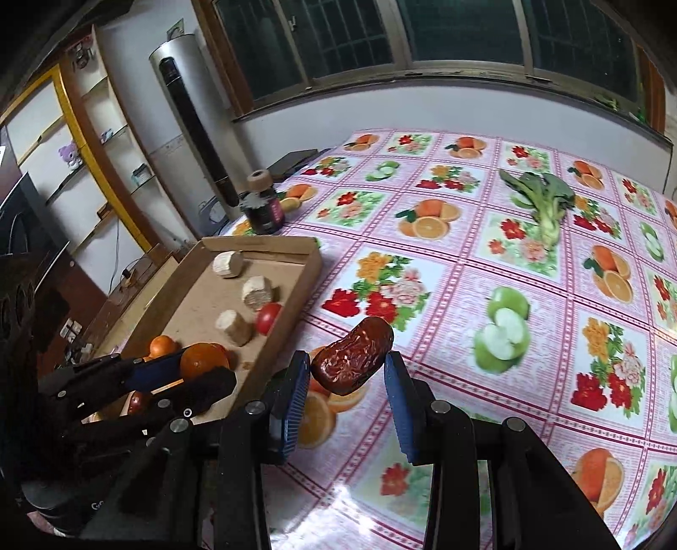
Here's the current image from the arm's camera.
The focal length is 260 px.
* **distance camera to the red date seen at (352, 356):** 11.4 centimetres
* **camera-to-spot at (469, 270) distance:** 23.9 centimetres
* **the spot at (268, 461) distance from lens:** 6.5 centimetres
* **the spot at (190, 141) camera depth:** 136.6 centimetres
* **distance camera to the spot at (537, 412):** 13.8 centimetres
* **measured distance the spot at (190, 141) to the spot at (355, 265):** 184.4 centimetres
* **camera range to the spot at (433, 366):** 19.1 centimetres
